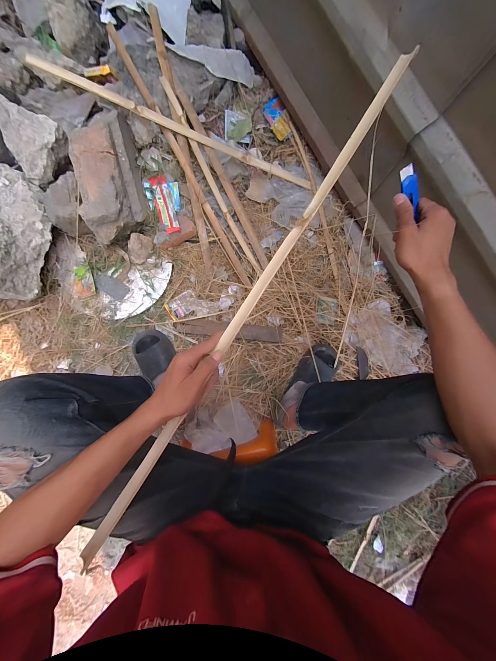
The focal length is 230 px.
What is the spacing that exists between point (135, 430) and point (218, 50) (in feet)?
3.83

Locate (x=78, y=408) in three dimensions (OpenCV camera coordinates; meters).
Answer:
(-0.263, 0.120, 0.352)

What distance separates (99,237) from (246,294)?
47.2 cm

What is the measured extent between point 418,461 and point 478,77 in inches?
27.48

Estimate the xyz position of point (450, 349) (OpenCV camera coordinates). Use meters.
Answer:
(0.270, 0.025, 0.304)

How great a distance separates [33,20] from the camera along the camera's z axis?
2.375 feet

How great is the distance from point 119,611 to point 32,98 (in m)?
1.25

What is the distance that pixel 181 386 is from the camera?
313 mm

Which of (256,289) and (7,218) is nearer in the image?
(256,289)

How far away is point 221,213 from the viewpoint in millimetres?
779

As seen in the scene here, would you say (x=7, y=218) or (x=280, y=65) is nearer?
(x=7, y=218)

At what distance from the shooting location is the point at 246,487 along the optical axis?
437mm

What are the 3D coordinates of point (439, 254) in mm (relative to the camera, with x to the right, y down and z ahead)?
(283, -112, 336)

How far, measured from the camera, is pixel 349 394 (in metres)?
0.52

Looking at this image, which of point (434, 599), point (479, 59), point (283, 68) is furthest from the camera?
point (283, 68)

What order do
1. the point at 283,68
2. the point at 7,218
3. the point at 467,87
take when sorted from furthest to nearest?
the point at 283,68 → the point at 7,218 → the point at 467,87

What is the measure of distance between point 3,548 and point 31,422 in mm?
131

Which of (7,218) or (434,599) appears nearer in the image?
(434,599)

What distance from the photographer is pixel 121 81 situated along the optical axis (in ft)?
2.37

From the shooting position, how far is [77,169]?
24.98 inches

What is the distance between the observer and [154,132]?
74.3 cm

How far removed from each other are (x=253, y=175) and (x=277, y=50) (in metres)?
0.35

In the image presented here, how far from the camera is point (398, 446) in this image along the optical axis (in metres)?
0.36
